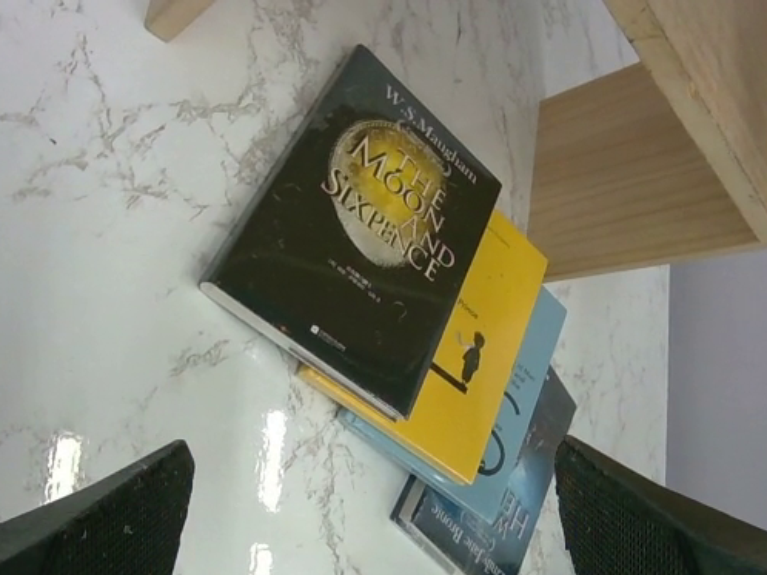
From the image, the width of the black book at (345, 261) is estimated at 14.9 centimeters.
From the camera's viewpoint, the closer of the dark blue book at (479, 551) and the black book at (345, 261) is the black book.
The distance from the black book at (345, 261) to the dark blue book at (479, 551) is 25.6 centimeters.
